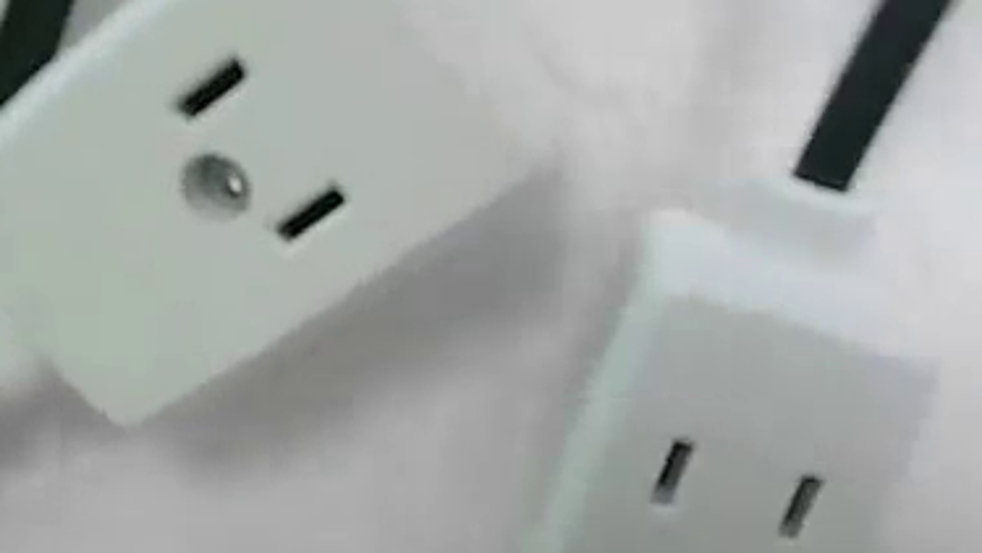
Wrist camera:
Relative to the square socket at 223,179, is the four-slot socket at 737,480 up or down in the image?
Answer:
Down
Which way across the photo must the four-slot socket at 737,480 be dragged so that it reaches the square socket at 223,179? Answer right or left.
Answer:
Left
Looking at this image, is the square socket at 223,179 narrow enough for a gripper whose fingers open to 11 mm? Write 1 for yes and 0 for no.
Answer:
0
